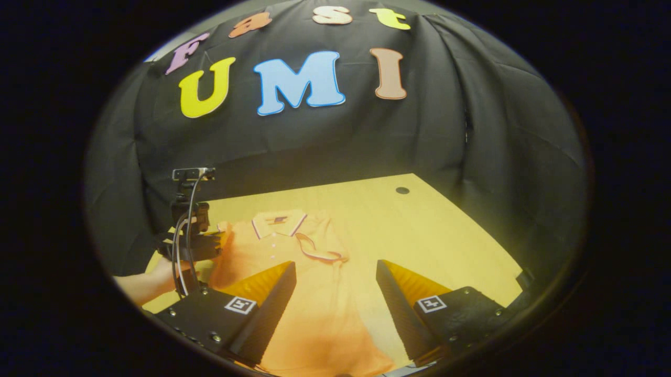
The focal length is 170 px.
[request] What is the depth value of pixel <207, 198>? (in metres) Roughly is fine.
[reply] 0.65 metres
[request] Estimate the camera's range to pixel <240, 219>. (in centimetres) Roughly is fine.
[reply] 51 centimetres
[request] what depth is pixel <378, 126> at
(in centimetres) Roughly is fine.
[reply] 62 centimetres
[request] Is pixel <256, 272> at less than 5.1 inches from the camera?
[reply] no
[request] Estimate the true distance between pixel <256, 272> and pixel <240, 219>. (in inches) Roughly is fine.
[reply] 10 inches
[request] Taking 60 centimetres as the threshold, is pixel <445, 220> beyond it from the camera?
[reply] no
